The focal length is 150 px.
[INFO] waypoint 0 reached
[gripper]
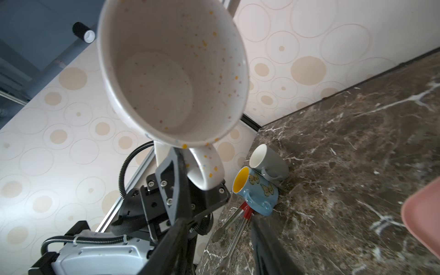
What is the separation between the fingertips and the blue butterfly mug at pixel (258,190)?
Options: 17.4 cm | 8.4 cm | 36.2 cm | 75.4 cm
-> 36.2 cm
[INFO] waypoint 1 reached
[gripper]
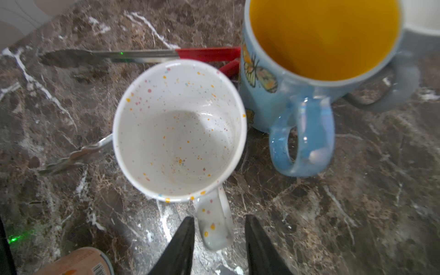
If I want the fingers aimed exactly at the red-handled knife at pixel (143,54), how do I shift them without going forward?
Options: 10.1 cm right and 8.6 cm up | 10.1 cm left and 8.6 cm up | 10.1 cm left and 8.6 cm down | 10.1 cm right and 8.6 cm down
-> 10.1 cm left and 8.6 cm up
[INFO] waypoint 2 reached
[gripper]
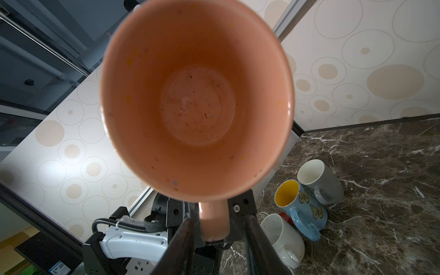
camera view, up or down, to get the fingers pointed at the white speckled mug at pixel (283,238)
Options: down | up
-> down
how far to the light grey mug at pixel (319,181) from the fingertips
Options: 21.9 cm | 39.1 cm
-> 39.1 cm
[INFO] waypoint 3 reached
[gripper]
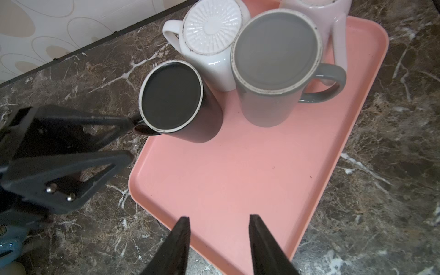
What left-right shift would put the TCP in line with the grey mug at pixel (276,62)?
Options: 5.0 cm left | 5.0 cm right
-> 5.0 cm right
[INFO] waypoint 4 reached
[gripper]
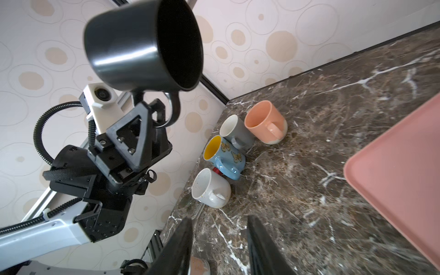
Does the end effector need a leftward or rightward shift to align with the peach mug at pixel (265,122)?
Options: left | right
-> right
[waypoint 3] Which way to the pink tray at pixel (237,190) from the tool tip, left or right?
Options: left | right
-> right
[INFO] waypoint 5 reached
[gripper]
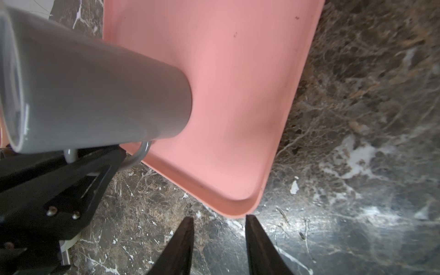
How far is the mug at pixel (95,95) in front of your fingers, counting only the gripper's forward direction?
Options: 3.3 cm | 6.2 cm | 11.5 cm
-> 3.3 cm
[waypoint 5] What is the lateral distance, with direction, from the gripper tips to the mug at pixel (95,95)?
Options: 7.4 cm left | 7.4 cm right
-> 7.4 cm left
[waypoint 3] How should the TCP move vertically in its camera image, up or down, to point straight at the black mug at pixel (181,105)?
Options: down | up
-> up
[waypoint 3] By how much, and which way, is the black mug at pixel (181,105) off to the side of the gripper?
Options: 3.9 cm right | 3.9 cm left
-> 3.9 cm left
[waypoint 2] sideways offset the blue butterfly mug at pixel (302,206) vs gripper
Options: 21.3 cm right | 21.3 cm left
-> 21.3 cm right
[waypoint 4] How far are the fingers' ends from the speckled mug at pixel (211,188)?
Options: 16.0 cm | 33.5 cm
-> 33.5 cm
